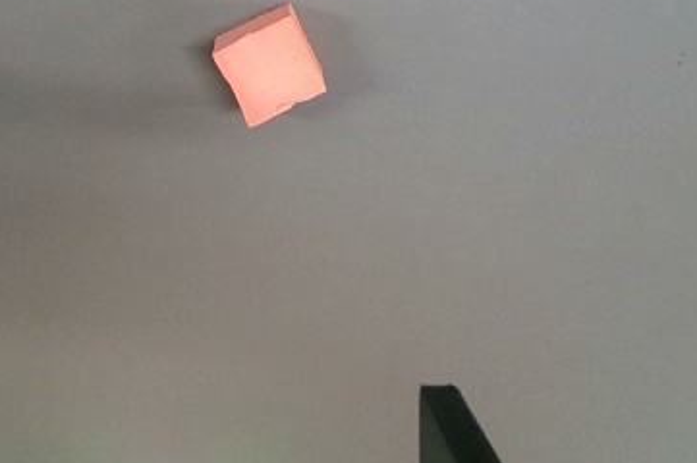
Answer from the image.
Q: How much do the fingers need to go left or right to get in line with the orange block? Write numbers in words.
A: right: three centimetres
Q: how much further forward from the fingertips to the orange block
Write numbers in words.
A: thirty-six centimetres
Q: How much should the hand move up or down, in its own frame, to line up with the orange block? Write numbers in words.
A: up: six centimetres
